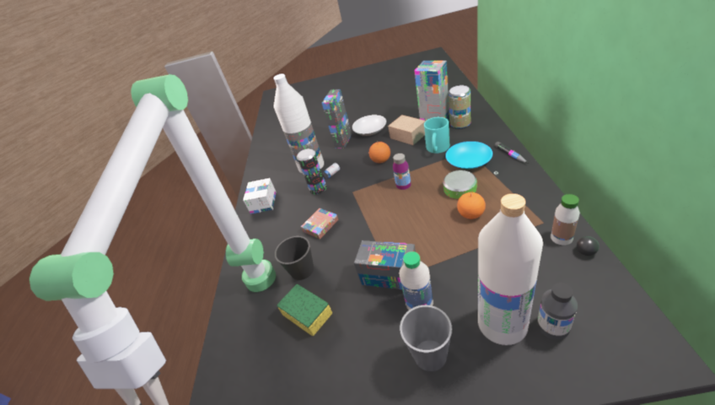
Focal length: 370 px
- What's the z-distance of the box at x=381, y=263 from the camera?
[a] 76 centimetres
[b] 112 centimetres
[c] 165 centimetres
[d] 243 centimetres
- [a] 76 centimetres
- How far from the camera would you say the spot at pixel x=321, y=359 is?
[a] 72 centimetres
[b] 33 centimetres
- [a] 72 centimetres
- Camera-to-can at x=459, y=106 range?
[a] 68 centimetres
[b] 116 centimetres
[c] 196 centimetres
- [b] 116 centimetres
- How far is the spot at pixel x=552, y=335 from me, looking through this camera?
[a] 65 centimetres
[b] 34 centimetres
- [a] 65 centimetres
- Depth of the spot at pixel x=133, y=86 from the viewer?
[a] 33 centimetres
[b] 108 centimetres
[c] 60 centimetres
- [c] 60 centimetres
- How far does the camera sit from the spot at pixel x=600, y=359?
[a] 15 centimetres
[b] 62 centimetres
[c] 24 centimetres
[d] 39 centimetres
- [b] 62 centimetres
